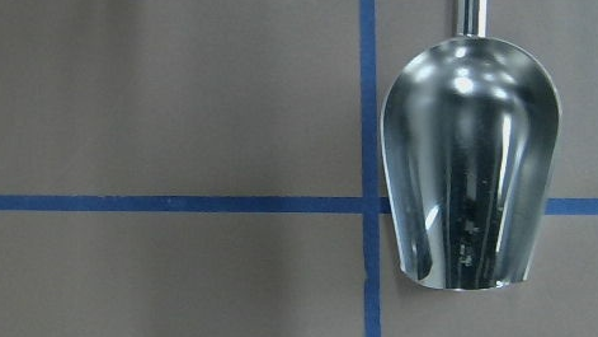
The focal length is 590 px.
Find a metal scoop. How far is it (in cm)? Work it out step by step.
Position in the image: (471, 112)
Opposite edges: (405, 68), (556, 94)
Span in pixels = √((556 − 405)² + (94 − 68)²) = 153 px
Real span ≈ 8.2 cm
Distance = focal length × real span ÷ span in pixels = 590 × 8.2 ÷ 153 = 31.6 cm
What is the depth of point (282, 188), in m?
0.370
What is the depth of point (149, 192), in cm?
37.7
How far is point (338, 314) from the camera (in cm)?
35.7
